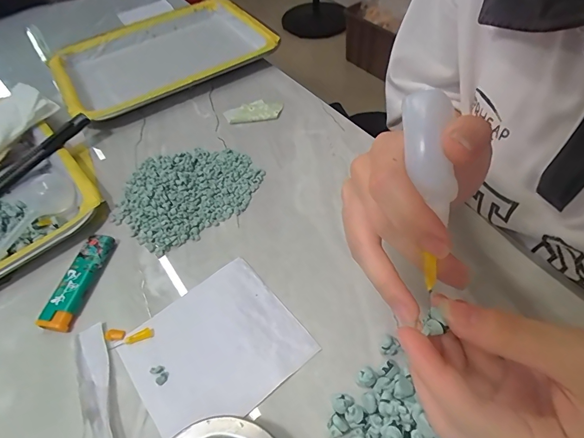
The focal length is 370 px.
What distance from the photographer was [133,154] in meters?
0.399

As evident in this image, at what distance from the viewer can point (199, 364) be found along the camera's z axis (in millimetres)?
249

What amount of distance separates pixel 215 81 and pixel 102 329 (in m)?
0.307

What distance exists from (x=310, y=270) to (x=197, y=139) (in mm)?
199

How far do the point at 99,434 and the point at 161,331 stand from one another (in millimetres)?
68

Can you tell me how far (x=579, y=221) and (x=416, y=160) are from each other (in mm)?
128

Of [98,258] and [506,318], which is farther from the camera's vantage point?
[98,258]

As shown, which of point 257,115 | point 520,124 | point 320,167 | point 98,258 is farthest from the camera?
point 257,115

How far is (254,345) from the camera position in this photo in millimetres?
255

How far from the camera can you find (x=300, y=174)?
1.165 feet

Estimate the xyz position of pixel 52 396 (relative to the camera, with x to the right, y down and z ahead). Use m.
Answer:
(-0.159, 0.118, 0.248)

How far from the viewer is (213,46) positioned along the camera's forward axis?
0.615 m

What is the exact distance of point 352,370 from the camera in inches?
9.52

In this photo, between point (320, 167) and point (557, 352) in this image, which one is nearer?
point (557, 352)

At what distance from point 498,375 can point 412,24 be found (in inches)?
12.21

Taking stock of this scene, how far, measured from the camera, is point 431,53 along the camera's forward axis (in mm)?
342

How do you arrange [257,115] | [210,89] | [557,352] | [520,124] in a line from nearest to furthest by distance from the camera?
1. [557,352]
2. [520,124]
3. [257,115]
4. [210,89]

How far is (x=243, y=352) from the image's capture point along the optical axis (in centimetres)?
25.3

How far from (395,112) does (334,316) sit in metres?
0.232

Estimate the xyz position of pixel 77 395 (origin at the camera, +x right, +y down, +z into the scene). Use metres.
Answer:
(-0.139, 0.115, 0.242)

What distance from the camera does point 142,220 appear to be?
12.81 inches

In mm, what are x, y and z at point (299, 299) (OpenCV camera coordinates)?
(5, 60, 275)

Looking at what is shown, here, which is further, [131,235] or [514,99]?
[131,235]
